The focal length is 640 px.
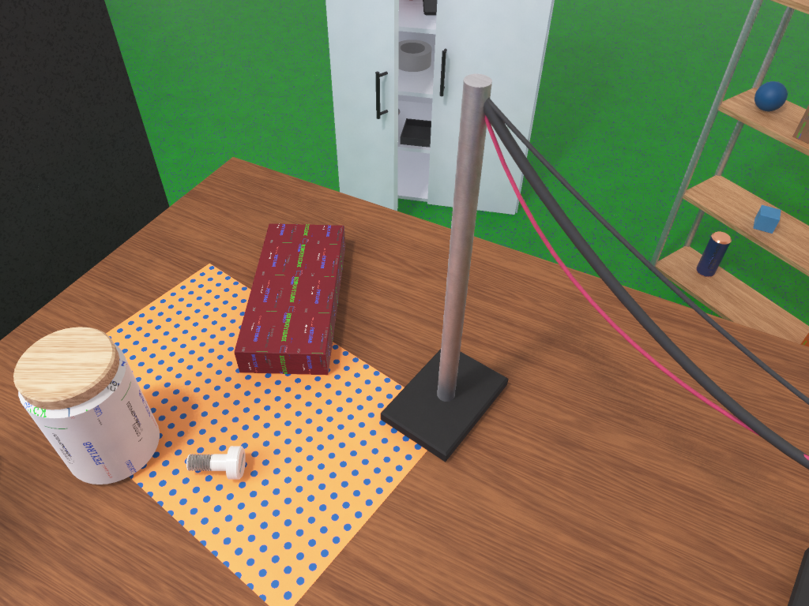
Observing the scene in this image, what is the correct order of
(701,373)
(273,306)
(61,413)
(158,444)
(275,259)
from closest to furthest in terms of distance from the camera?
(701,373)
(61,413)
(158,444)
(273,306)
(275,259)

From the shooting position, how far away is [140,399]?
576mm

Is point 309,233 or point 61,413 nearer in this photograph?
point 61,413

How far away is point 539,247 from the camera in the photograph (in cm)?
195.8

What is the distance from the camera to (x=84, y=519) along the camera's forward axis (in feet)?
1.877

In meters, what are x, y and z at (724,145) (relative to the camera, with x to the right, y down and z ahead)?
(1.194, -0.587, 2.372)

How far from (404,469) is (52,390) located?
31.2 centimetres

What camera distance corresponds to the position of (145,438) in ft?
1.942

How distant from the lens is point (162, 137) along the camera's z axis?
2.361m

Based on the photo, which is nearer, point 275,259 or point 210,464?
point 210,464

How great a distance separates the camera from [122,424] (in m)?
0.553

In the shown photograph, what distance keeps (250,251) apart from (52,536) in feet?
1.300

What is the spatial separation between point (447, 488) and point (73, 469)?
0.343 meters

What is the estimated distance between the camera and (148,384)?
67.6 centimetres

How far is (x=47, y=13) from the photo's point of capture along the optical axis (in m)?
0.837

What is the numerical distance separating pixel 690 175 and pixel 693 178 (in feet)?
2.078

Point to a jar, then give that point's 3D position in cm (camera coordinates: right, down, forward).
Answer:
[88,404], at (-25.7, 8.2, 51.6)

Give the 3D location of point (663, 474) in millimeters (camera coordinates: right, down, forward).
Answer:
(248, 165, 611)
